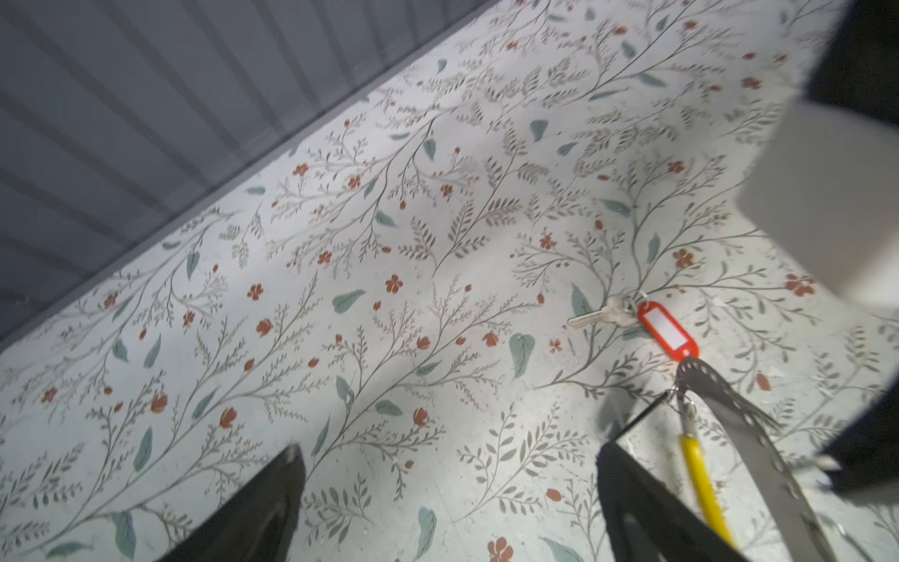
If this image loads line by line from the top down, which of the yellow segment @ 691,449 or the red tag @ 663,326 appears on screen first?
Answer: The red tag.
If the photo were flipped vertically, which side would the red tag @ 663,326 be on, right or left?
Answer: Right.
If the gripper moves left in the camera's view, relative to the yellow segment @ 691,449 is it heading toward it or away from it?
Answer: Away from it.
